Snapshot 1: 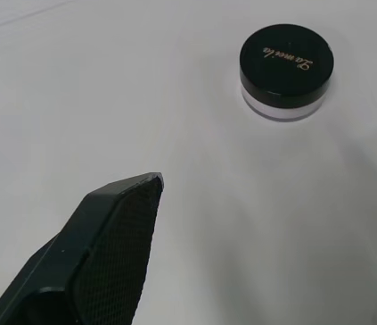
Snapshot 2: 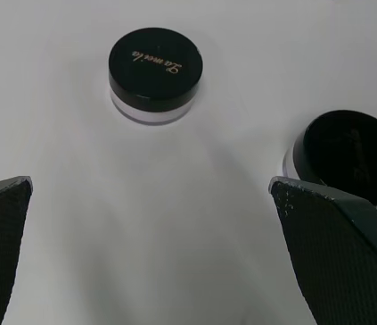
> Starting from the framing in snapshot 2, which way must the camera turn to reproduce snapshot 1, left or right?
Left.
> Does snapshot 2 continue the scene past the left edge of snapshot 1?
No.
